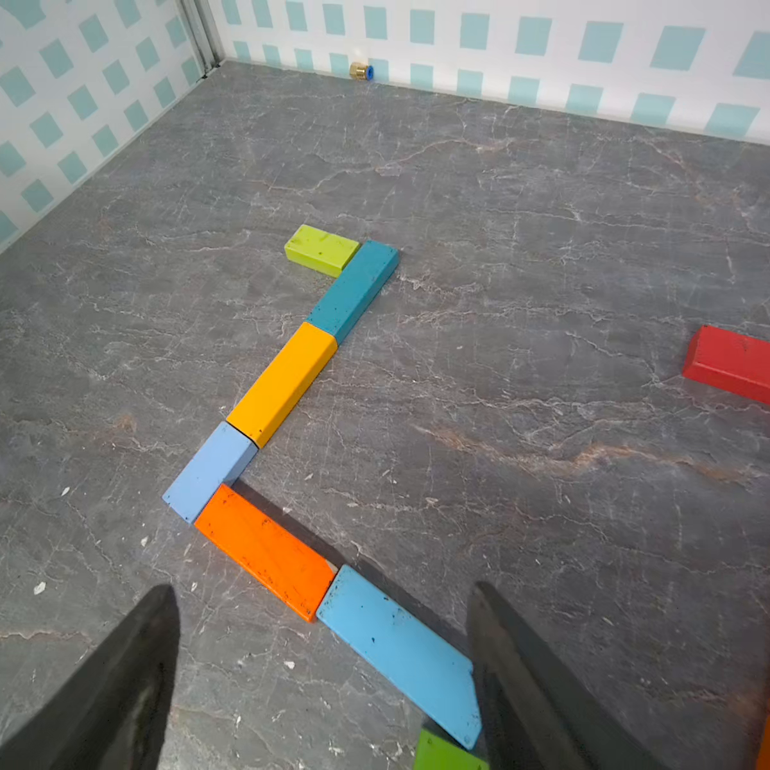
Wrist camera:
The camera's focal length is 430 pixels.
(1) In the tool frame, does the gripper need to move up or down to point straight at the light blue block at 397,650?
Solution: down
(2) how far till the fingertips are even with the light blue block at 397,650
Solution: 0.07 meters
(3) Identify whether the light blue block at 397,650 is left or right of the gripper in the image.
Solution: right
